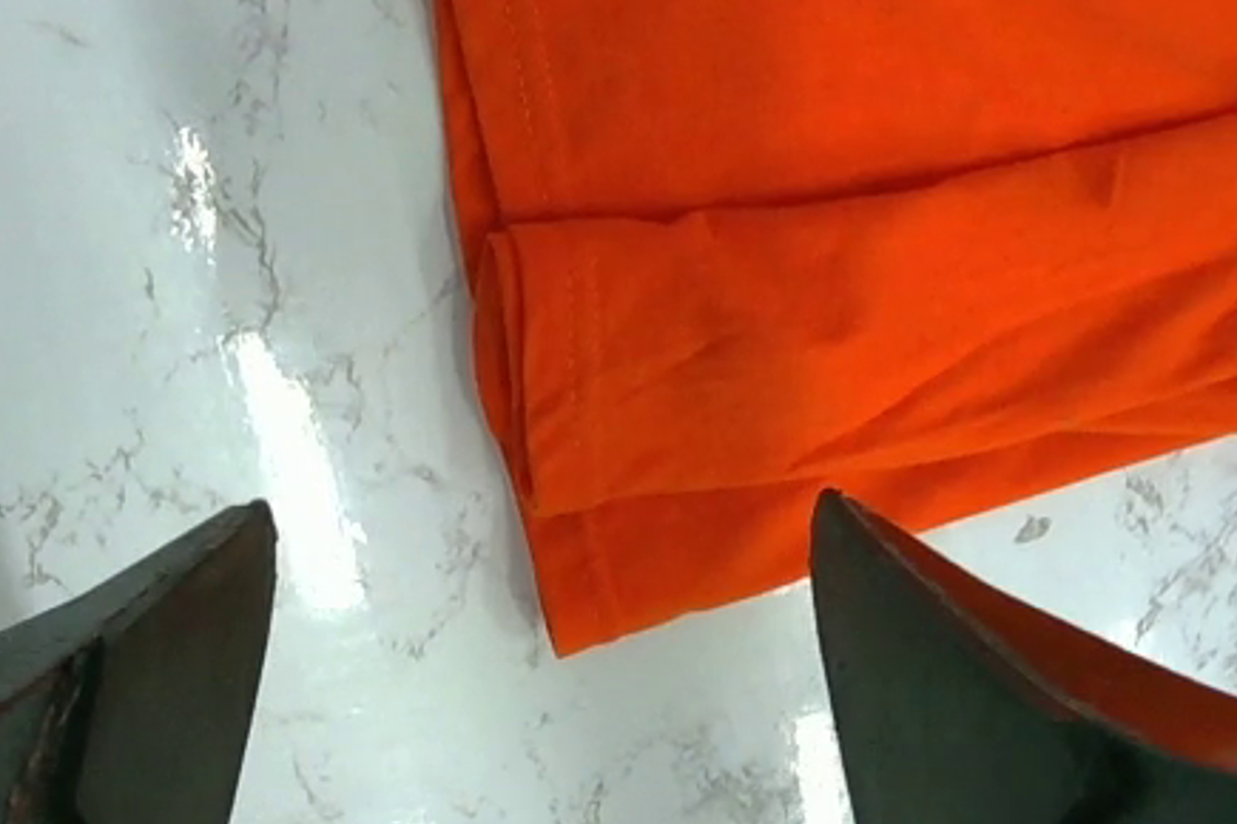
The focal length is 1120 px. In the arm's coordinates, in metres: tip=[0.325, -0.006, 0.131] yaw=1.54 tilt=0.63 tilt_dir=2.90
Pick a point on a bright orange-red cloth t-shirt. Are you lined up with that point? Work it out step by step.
Bright orange-red cloth t-shirt: at (942, 75)
Where the gripper would land if lowered vertically: (465, 336)
Gap right in the image ≈ 0.112 m
Gap up in the image ≈ 0.059 m
Image right, in the arm's axes = (cos(yaw), sin(yaw)) = (cos(1.54), sin(1.54)) = (0.031, 1.000)
Image up, in the arm's axes = (-sin(yaw), cos(yaw)) = (-1.000, 0.031)
Move = gap right * image right + gap up * image up = 0.112 * (0.031, 1.000) + 0.059 * (-1.000, 0.031) = (-0.056, 0.114) m
New position = tip + move = (0.325, -0.006) + (-0.056, 0.114) = (0.269, 0.108) m
Length of the move = sqrt((-0.056)^2 + 0.114^2) = 0.127 m
Lined up (within 0.02 m)? 0.127 >= 0.02, so no
